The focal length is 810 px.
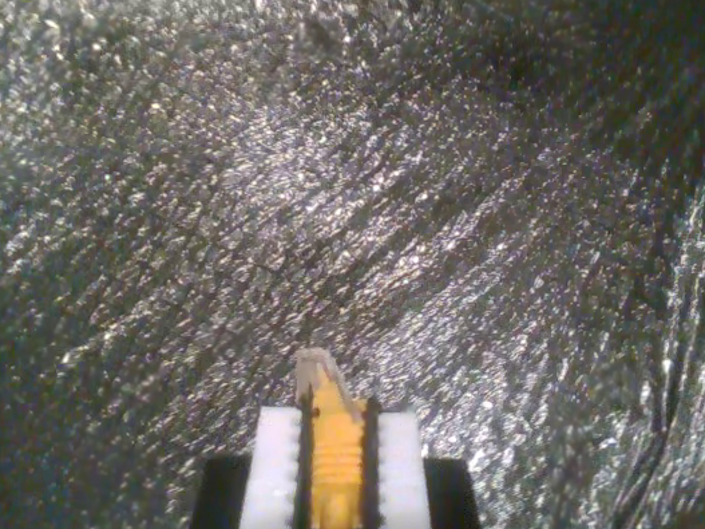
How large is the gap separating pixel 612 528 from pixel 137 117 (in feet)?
0.80

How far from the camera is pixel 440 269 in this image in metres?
0.31

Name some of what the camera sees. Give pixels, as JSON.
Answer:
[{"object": "cable", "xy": [332, 469]}, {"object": "small clear plug", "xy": [313, 368]}]

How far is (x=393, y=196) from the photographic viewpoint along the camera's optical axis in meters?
0.31

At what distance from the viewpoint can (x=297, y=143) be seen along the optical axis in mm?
300

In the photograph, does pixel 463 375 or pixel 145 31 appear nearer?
pixel 145 31

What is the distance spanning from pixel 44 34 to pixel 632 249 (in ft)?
0.76

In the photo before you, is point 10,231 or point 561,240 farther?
point 561,240

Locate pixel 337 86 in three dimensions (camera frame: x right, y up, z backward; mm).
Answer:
(-5, 66, -301)

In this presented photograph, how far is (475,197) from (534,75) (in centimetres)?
5.1

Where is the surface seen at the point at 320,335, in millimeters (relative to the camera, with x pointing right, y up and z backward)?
(-12, -27, -307)

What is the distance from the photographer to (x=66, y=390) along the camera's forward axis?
0.975ft

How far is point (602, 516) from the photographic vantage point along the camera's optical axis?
1.086 feet

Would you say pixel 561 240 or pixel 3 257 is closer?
pixel 3 257

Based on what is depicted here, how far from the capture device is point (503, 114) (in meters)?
0.31

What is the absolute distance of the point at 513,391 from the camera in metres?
0.32

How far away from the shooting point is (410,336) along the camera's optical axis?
312 millimetres

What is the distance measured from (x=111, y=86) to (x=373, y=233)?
0.355 ft
